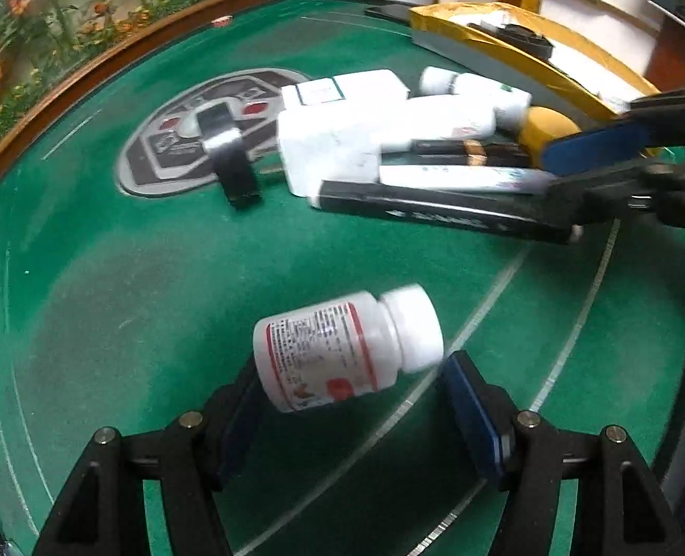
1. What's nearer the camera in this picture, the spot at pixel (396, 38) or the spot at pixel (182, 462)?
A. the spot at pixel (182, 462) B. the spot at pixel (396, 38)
A
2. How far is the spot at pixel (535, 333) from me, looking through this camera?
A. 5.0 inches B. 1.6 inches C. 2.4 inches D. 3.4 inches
A
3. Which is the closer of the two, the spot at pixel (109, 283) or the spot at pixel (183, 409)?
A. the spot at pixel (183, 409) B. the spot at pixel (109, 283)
A
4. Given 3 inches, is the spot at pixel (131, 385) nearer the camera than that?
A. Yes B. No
B
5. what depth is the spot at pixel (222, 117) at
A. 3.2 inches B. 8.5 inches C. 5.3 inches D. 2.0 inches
C
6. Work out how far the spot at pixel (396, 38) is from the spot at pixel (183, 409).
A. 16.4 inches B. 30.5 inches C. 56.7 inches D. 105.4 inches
A
